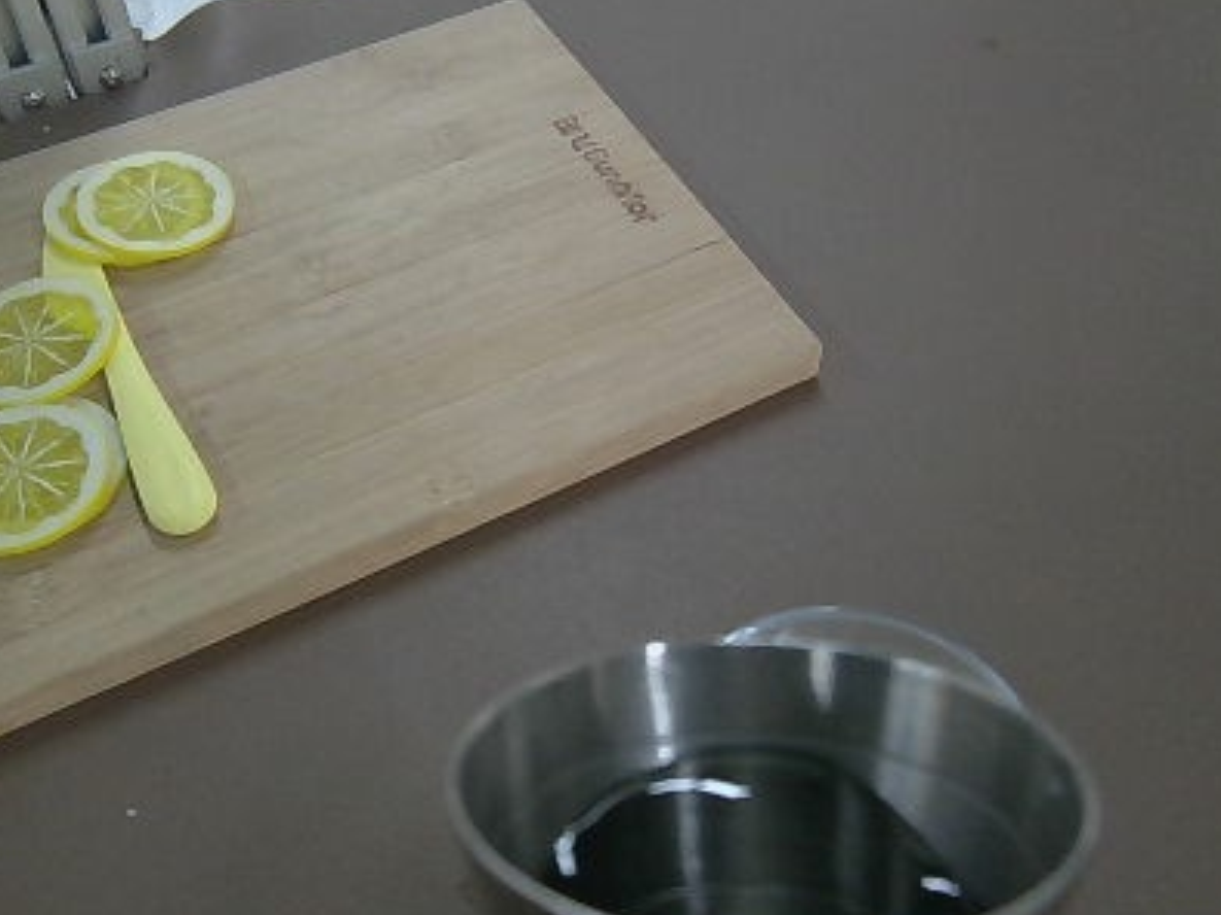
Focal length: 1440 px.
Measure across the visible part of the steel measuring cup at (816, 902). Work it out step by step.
Physical size ≈ 9.4 cm
Opposite edges: (486, 902), (1067, 902)
Apparent size = 1067 - 486 = 581 px
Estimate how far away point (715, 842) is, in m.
0.247
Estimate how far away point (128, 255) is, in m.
0.522
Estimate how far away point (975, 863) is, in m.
0.252
